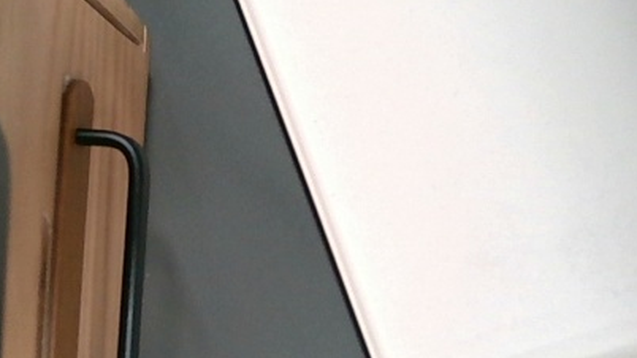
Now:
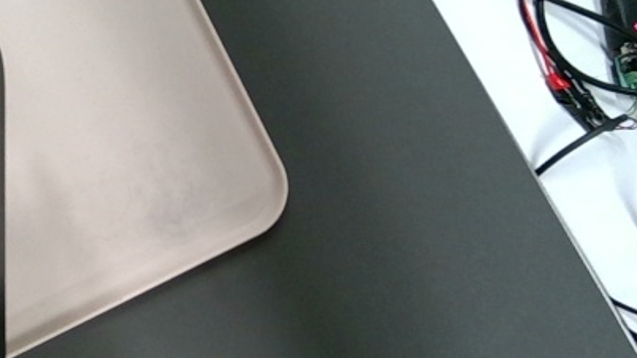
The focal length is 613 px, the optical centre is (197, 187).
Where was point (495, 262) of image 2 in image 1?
out of view
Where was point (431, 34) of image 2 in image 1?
out of view
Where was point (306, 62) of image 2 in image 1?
out of view
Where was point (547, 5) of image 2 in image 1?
out of view
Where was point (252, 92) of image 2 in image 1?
out of view
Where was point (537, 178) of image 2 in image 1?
out of view
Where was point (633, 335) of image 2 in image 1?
out of view
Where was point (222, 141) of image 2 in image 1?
out of view
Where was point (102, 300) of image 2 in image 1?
out of view
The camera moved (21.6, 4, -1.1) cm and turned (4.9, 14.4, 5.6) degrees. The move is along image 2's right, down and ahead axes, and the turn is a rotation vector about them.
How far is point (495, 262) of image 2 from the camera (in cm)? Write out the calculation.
Same point in image 1: out of view, so can't triangulate
Depth by eye ≈ 42.8 cm
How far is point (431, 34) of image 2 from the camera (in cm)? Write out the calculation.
Same point in image 1: out of view, so can't triangulate
Depth by eye ≈ 44.1 cm
